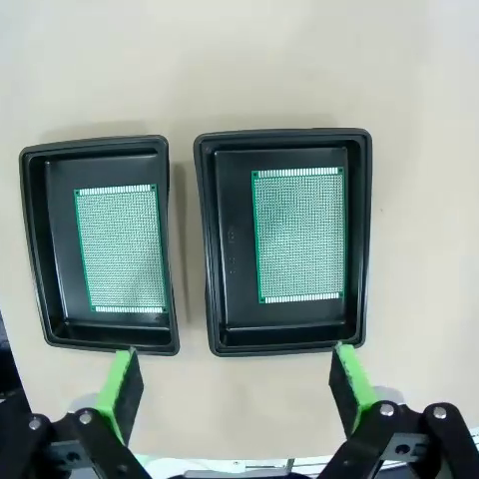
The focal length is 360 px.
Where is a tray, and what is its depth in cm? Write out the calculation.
Pixel: (247, 326)
Edge pixels: (205, 245), (368, 236)
Size in the image = sqrt((368 - 205)^2 + (245 - 236)^2) = 163 px
Physical size ≈ 13.5 cm
Distance from the camera = focal length * physical size / size in the image = 360 * 13.5 / 163 = 29.8 cm
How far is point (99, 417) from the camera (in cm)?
10.0
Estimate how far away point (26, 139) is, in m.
0.281
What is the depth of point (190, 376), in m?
0.341
